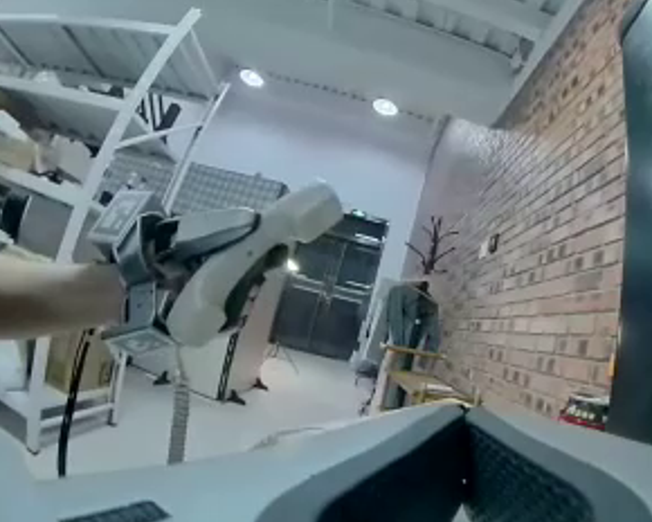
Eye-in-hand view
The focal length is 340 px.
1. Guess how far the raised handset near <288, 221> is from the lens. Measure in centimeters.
34.2 cm.
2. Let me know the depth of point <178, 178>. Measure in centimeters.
197.3 cm.
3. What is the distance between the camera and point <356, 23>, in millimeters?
2104 mm.
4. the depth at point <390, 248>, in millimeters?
5366 mm.
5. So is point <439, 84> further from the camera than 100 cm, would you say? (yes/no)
Yes.
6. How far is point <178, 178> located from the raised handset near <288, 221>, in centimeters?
185.8 cm.
